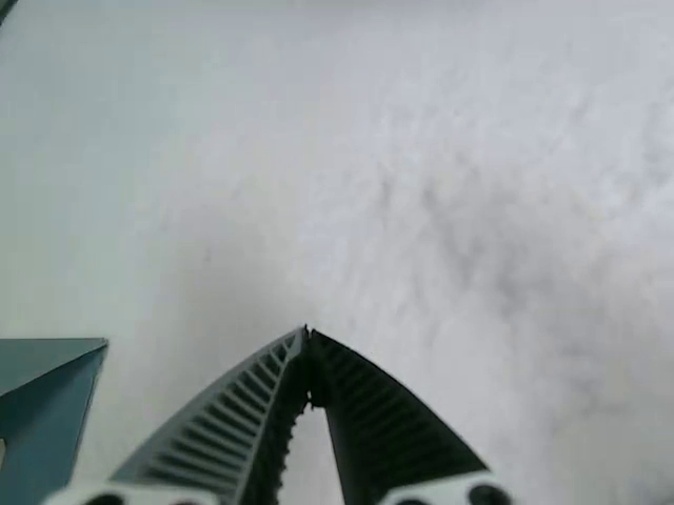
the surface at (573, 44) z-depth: 23.7 cm.
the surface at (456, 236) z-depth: 20.9 cm.
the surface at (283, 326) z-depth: 21.3 cm.
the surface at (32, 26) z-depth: 40.6 cm.
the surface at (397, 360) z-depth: 19.2 cm.
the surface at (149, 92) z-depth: 31.8 cm.
